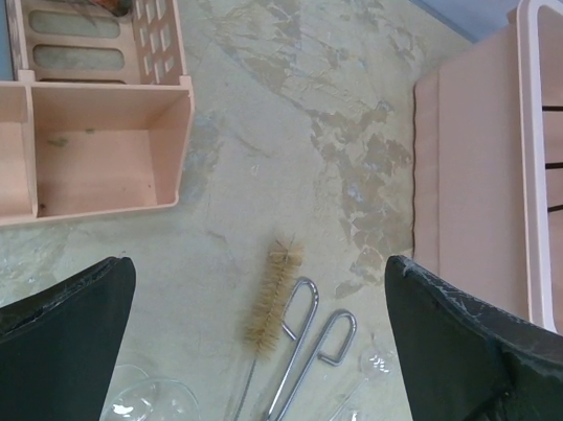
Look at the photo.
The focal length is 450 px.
**Question:** Sideways adjustment for the bristle brush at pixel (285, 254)?
**Answer:** 1.1 centimetres right

**Question:** How much more forward travel do the fingers need to be level with the bristle brush?
**Answer:** 13.2 centimetres

